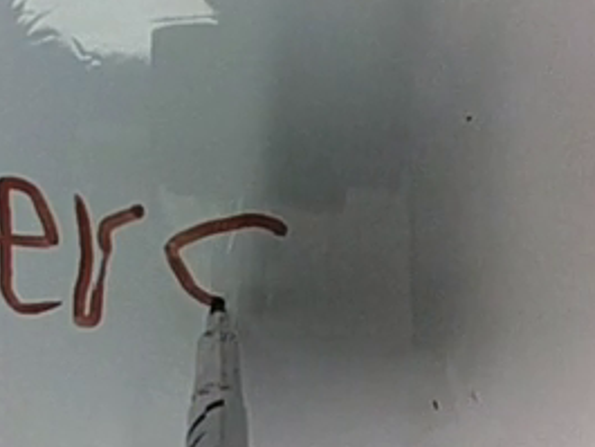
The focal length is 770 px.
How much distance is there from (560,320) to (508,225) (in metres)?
0.027

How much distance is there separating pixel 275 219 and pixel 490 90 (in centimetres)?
4.8

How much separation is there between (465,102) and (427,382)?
0.209 ft

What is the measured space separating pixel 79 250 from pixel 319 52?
6.3 cm

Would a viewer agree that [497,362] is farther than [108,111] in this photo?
Yes

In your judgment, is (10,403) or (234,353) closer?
(234,353)

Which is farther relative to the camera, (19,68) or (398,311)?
(398,311)

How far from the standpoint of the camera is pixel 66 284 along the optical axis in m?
0.157

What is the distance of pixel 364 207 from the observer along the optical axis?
151 millimetres

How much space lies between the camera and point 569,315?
0.162 metres

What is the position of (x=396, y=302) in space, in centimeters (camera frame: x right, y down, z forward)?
(2.1, 1.6, 16.0)

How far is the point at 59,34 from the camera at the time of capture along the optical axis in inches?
5.29

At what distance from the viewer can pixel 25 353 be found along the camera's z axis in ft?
0.538

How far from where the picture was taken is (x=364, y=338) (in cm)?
16.3

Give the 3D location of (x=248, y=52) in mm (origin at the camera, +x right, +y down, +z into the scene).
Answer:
(-9, -31, 137)

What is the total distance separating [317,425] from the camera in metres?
0.173

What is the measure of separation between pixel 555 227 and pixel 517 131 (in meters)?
0.023

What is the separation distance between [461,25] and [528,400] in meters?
0.088

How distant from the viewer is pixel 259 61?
5.43 inches

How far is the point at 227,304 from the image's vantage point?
159mm

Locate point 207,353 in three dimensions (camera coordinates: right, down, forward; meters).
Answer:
(-0.017, 0.025, 0.148)
